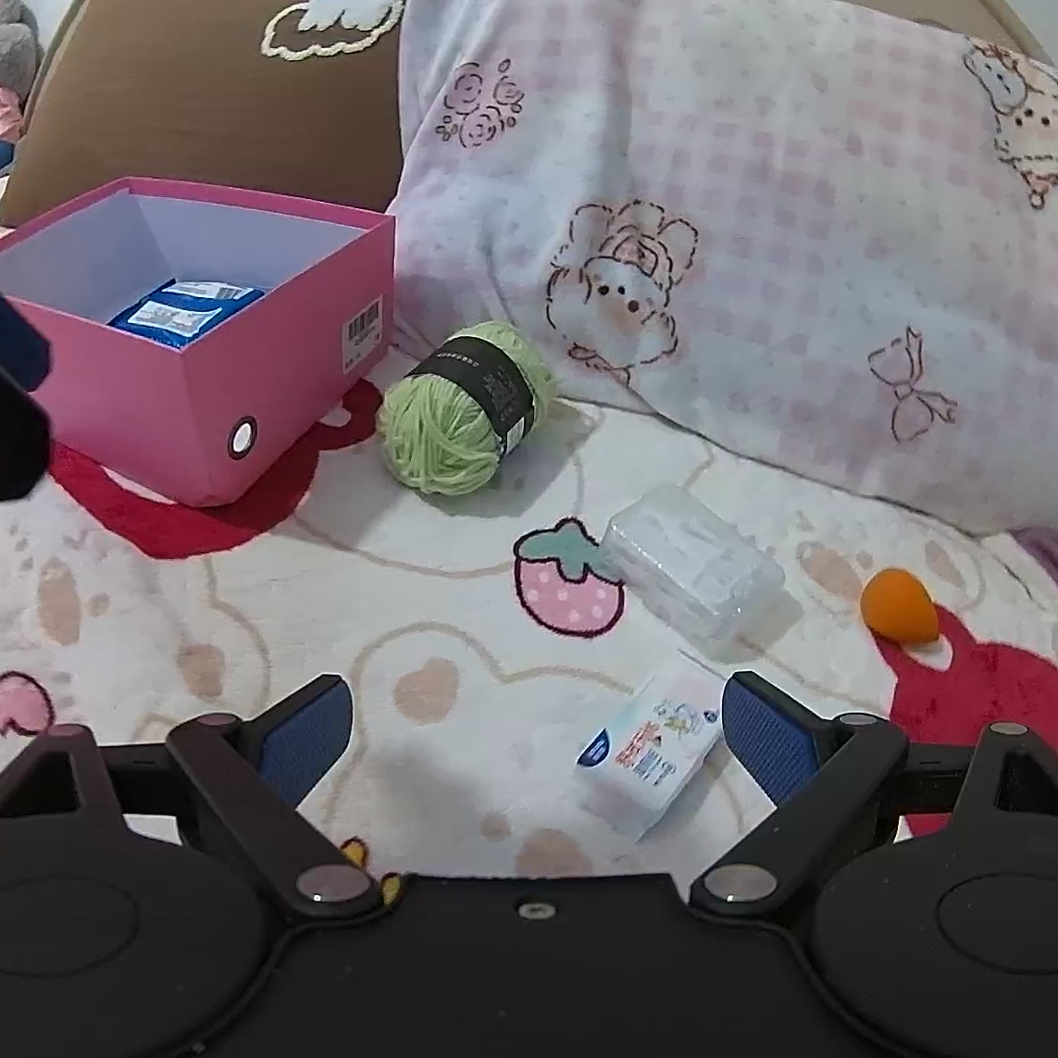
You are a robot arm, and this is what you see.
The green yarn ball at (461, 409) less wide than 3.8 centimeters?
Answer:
No
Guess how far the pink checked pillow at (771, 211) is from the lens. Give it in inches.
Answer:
The distance between the lens and the pink checked pillow at (771, 211) is 16.3 inches.
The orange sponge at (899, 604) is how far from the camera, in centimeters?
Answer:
Relative to the camera, the orange sponge at (899, 604) sits at a depth of 34.6 centimeters.
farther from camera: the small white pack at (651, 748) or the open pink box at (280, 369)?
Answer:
Seen from the camera, of the small white pack at (651, 748) and the open pink box at (280, 369) the further one is the open pink box.
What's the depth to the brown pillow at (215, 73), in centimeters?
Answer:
Seen from the camera, the brown pillow at (215, 73) lies at a depth of 52.2 centimeters.
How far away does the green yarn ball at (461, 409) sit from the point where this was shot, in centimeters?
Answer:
In this image, the depth of the green yarn ball at (461, 409) is roughly 36.5 centimeters.
